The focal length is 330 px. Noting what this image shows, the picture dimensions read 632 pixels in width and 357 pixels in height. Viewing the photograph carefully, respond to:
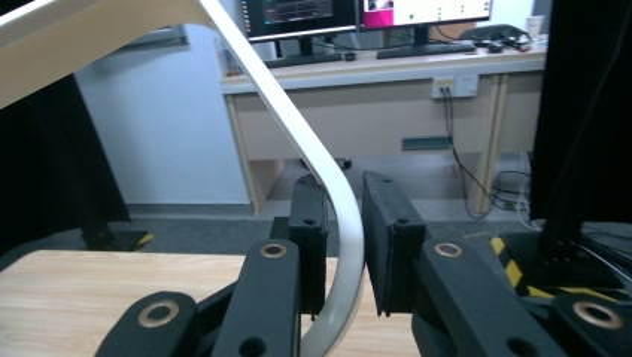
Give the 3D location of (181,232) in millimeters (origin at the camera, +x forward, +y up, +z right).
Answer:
(1726, -294, -716)

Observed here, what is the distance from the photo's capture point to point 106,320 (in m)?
0.467

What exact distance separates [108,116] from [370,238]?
6.354 ft

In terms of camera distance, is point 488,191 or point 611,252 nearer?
point 611,252

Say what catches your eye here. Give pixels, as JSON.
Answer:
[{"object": "ring", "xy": [339, 213]}]

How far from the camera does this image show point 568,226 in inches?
44.92

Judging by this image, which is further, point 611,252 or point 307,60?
point 307,60

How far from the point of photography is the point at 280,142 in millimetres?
1595

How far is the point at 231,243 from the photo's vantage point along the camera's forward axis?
1.595 m

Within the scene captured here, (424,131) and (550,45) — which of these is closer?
(550,45)

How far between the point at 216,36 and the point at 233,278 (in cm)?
121.0

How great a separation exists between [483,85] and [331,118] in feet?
2.085

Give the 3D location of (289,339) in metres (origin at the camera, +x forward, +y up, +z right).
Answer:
(0.048, -0.024, -0.004)

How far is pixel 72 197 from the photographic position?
1506 millimetres

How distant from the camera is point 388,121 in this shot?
4.712 ft

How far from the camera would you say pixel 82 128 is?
4.513ft

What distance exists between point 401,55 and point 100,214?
5.364 ft

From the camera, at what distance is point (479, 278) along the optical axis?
0.061 metres
